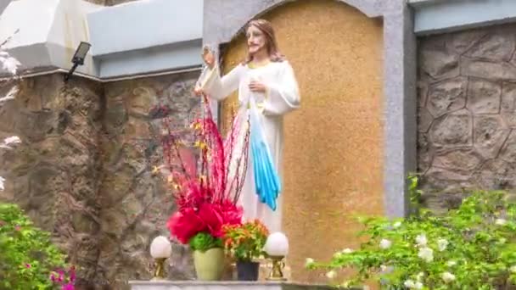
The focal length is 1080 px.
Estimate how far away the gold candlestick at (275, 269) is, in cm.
558.6
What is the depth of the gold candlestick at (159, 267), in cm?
612.9
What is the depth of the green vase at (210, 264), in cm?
593.8
